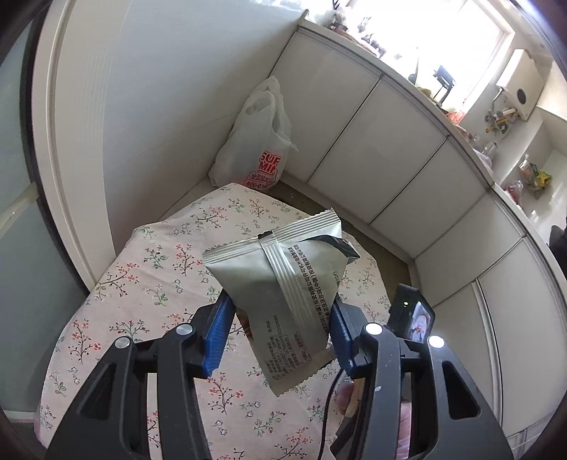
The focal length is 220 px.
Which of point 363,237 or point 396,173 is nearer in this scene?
point 396,173

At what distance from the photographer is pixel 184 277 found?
0.313 meters

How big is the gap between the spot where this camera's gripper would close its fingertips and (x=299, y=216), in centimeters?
43.3

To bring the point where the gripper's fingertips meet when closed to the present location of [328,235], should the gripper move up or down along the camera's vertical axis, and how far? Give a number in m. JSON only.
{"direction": "up", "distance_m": 0.034}

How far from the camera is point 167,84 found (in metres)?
0.313

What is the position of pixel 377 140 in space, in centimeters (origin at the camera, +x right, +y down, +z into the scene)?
(42.6, -40.7, 81.6)

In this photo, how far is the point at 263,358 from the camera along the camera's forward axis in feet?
0.351

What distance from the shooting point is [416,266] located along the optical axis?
110.2 cm

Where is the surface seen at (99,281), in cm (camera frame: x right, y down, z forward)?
(-26.2, 6.9, 23.2)

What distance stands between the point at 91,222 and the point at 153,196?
385 mm

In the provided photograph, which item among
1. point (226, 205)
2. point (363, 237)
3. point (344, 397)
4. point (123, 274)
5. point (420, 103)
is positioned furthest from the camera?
point (363, 237)

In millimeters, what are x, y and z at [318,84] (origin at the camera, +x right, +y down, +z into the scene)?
(160, -613, 731)

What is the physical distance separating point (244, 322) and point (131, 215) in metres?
0.519

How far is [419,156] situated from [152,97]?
3.309 feet

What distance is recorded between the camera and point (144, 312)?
9.77 inches

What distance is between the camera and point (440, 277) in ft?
2.878

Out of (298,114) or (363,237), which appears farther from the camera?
(363,237)

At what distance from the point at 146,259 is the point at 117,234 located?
0.801ft

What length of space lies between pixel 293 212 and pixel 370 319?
0.319 m

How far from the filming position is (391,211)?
101.1 cm

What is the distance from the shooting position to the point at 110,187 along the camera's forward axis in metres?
0.334

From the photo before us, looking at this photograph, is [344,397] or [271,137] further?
[271,137]

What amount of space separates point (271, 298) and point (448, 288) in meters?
1.096

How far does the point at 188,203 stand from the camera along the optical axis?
75.7 centimetres

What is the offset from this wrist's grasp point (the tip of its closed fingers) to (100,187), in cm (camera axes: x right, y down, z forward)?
(-20.2, -8.8, 5.2)

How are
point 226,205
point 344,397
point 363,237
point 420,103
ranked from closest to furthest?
point 344,397 → point 226,205 → point 420,103 → point 363,237

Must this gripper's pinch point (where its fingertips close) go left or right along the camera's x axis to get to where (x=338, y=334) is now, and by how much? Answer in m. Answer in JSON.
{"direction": "right", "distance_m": 0.026}
